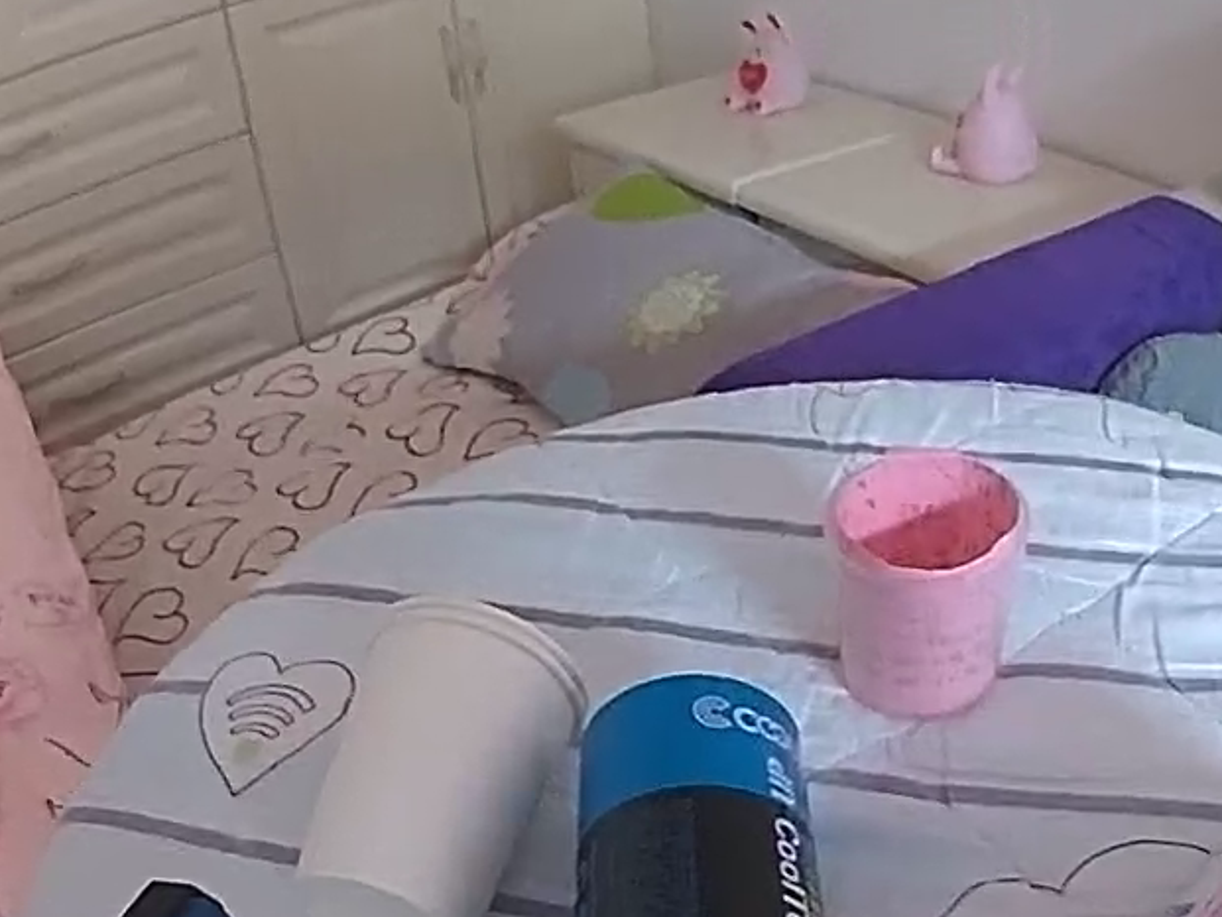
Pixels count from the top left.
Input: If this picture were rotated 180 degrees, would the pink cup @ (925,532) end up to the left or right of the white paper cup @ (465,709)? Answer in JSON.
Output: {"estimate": "left"}
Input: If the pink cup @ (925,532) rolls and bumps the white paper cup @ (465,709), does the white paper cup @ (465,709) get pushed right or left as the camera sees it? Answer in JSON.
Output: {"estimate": "left"}
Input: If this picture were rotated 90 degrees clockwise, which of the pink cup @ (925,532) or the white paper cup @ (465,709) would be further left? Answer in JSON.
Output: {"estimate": "the white paper cup"}
